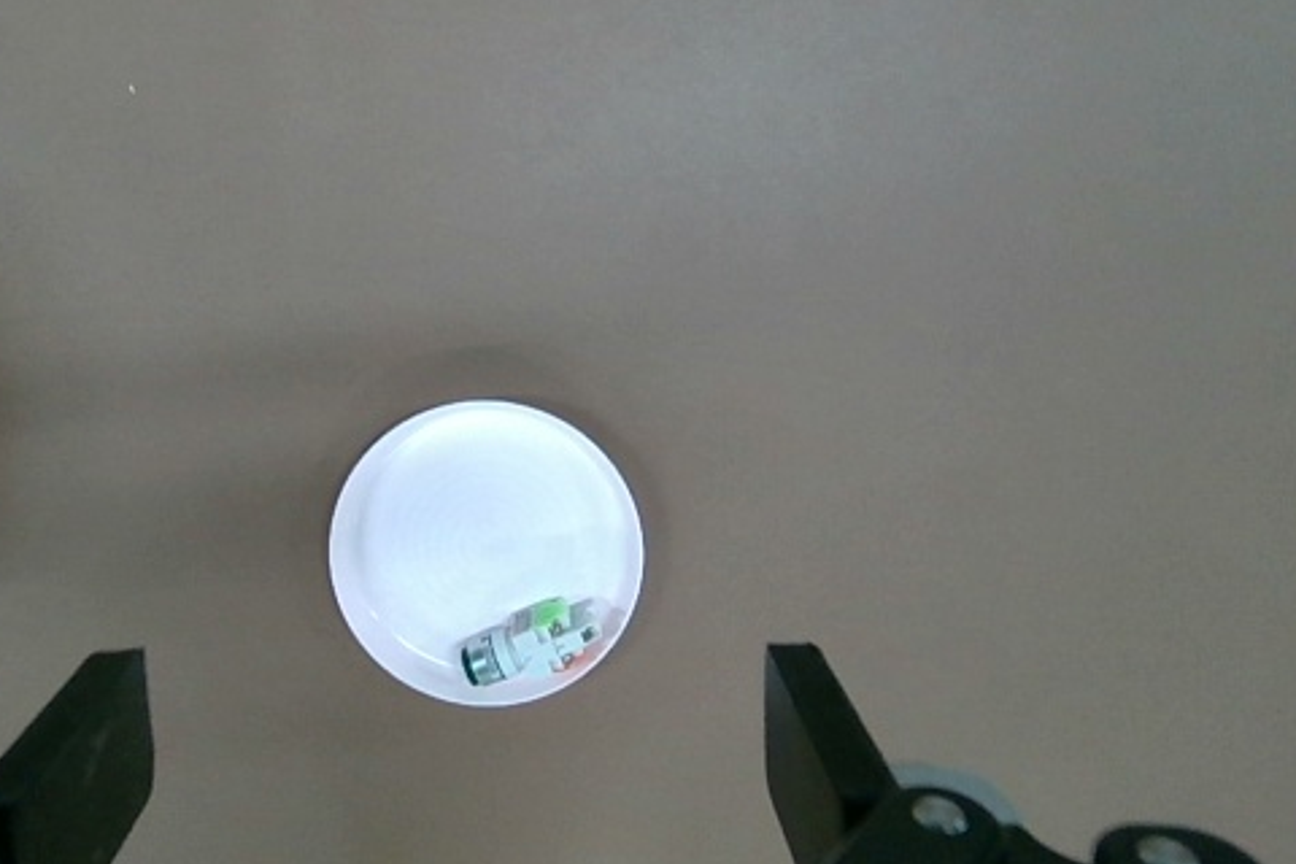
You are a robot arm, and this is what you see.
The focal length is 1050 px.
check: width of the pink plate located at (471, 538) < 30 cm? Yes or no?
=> yes
